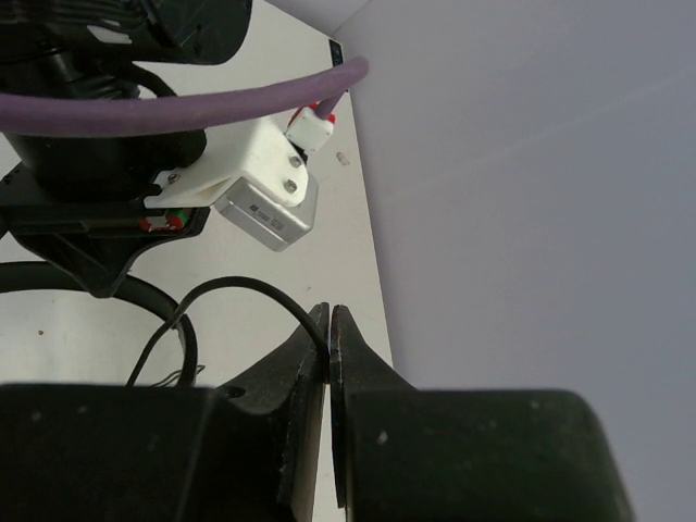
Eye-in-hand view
Q: How much farther into the scene does the surface at <641, 95> lie than the surface at <159, 479>?
A: ~0.483 m.
Q: What's farther from the viewpoint: the surface at <614, 274> or the surface at <196, 491>?
A: The surface at <614, 274>.
Q: Work out whether the surface at <477, 345> or the surface at <667, 365> is the more distant one.
A: The surface at <477, 345>.
Q: How far away from the viewer does the surface at <239, 337> sit?
A: ~0.545 m.
Q: Any idea how far the surface at <159, 479> is from the surface at <196, 491>?
A: ~0.003 m.
